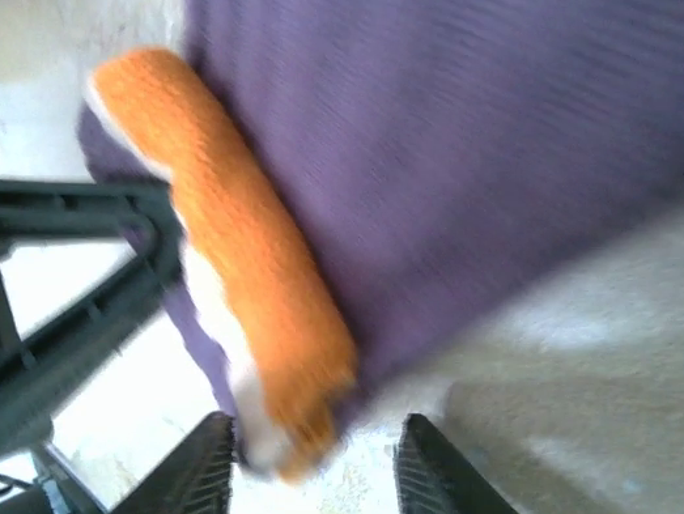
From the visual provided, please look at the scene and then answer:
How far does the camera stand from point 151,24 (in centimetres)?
13.9

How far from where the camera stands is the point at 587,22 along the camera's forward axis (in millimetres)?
65

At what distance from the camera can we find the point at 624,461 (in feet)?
0.24

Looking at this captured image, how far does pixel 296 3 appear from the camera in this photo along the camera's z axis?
0.10m

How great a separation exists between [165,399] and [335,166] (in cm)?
14.6

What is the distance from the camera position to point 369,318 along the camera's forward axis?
10.1cm

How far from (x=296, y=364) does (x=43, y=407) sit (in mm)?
67

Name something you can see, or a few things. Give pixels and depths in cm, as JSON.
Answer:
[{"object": "orange cuff", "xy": [246, 251], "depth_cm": 9.2}]

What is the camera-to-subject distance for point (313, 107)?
100 millimetres

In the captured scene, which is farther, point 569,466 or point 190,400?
point 190,400

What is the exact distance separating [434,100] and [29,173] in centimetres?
26.7

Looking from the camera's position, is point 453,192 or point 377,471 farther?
point 377,471

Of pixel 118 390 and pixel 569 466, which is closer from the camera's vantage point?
pixel 569 466

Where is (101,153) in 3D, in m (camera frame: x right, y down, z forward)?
(-0.053, -0.023, 0.111)

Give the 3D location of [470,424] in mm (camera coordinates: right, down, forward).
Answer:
(23, 30, 93)

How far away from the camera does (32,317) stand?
0.37 metres

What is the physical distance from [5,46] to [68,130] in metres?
0.08

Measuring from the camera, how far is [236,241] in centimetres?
9.2
